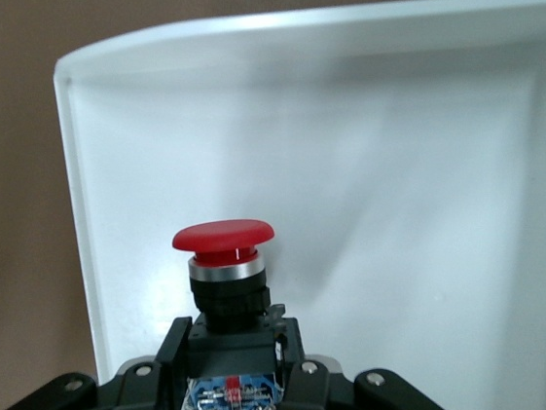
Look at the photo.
Between pixel <523, 30> and the drawer near <414, 208>, what's the distance?
1) 0.095 m 2) 0.180 m 3) 0.340 m 4) 0.050 m
1
How far does the camera sit from pixel <161, 43>?
1) 0.469 m 2) 0.254 m 3) 0.137 m
3
Is pixel <523, 30> nearer to the camera than pixel <528, 395>, or the other way round?
1) pixel <523, 30> 2) pixel <528, 395>
1
the depth at the drawer near <414, 208>?
1) 0.296 m 2) 0.199 m
2
Please tell me the depth of pixel <316, 45> as seen from the camera.
1) 0.169 m 2) 0.321 m 3) 0.047 m 4) 0.089 m
1
distance from camera to pixel <255, 285>?
1) 0.071 m 2) 0.147 m
2
Determine whether pixel <22, 64> or pixel <537, 124> is closer to the camera.
1) pixel <537, 124> 2) pixel <22, 64>
1
